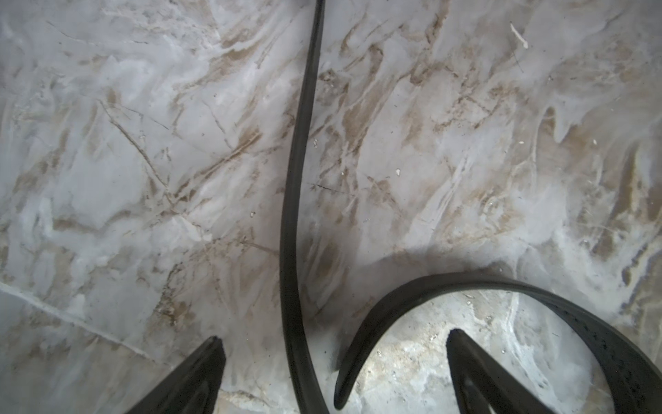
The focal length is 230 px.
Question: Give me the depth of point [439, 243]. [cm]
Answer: approx. 14.3 centimeters

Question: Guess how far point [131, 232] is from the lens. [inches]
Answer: approx. 6.8 inches

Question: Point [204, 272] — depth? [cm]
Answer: approx. 16.4 centimeters

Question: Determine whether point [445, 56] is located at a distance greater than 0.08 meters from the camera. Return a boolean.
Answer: true

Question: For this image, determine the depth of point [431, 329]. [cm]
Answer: approx. 14.0 centimeters

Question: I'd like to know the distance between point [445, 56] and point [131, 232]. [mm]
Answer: approx. 250 millimeters

